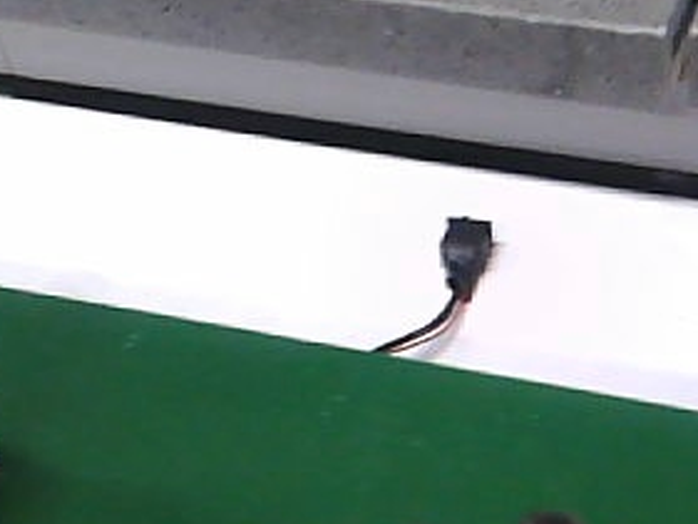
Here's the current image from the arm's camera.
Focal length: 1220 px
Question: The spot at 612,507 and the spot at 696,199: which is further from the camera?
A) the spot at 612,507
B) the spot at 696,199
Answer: B

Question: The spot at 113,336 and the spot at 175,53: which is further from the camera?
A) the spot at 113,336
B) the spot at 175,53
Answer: B

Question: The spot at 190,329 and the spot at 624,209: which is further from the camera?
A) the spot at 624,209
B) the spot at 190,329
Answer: A

